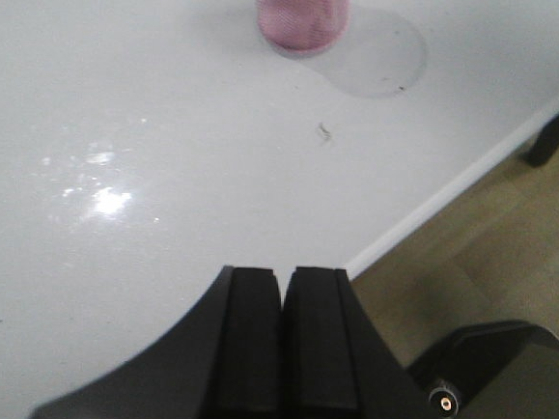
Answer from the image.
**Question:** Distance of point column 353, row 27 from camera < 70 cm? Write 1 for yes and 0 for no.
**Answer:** 1

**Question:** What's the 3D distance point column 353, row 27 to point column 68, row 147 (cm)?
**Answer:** 26 cm

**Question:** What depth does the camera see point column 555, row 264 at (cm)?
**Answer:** 109 cm

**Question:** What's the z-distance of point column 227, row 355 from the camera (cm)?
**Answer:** 8 cm

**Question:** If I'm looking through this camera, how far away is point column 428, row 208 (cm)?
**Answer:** 35 cm

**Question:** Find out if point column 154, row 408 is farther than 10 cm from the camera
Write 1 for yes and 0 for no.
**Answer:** 0

